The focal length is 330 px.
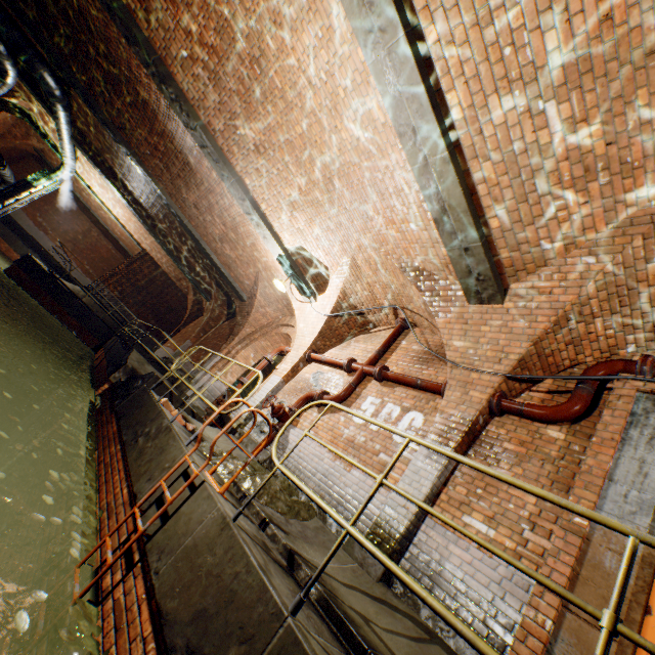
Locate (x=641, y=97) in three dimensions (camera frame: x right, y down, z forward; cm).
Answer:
(279, -204, 291)

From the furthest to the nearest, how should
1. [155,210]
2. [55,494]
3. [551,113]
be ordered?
[155,210], [55,494], [551,113]

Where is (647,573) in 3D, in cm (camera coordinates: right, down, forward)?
(268, 206, 275)

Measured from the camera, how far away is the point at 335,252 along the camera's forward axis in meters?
7.50

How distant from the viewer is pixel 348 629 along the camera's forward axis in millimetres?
2375

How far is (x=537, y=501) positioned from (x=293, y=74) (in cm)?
670

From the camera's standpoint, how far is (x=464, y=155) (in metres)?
3.94

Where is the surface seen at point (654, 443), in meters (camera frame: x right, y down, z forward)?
(3.42, 1.22, 3.43)

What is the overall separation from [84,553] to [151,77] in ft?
27.5

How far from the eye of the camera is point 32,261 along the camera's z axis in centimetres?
1490

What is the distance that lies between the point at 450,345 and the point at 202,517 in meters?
4.32

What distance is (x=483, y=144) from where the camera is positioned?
12.4 ft

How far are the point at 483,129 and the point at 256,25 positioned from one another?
3.89 meters

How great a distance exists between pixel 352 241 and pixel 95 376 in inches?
395

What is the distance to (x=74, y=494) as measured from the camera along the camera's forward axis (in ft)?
15.5

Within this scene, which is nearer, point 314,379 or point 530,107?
point 530,107

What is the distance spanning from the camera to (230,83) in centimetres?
603

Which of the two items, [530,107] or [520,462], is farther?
[520,462]

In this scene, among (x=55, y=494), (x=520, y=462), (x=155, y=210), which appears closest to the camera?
(x=520, y=462)

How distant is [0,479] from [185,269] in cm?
1054

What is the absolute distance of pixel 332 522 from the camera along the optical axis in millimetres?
4668

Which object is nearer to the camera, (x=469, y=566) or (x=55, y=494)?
(x=469, y=566)

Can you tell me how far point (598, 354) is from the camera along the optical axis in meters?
4.52
